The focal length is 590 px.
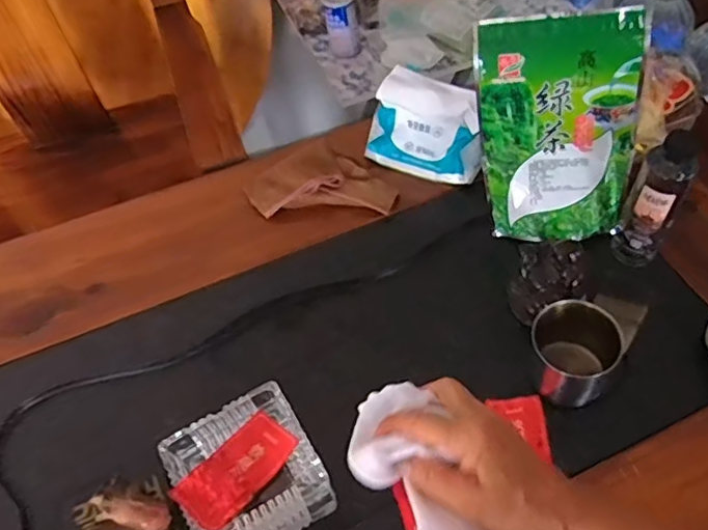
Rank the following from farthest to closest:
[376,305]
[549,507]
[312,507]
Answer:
1. [376,305]
2. [312,507]
3. [549,507]

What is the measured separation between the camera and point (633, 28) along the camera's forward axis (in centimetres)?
58.0

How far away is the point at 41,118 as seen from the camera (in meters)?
1.380

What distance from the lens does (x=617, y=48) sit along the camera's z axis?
590 millimetres

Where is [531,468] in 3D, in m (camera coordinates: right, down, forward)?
(0.107, 0.124, 0.345)

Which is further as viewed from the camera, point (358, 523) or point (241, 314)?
point (241, 314)

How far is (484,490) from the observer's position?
13.44 inches

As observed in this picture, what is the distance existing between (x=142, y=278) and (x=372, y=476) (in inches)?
20.10

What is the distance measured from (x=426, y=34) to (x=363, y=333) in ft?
2.605

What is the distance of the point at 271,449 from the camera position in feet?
1.871

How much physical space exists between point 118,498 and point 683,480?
20.76 inches

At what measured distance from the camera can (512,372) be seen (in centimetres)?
63.7

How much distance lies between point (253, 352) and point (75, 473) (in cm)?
21.5

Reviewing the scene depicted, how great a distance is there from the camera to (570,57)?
605 millimetres

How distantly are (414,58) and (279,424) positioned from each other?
847 millimetres

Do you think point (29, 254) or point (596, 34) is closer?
point (596, 34)

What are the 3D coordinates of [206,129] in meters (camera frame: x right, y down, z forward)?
(-0.245, -0.227, 1.050)

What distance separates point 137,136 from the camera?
4.691 ft

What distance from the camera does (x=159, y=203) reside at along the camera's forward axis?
84.3 centimetres

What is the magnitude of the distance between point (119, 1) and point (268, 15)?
33.9cm

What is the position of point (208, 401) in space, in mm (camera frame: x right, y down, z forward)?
(-163, 157, 690)

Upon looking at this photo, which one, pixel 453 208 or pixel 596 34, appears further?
pixel 453 208

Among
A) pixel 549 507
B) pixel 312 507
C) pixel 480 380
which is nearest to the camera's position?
pixel 549 507
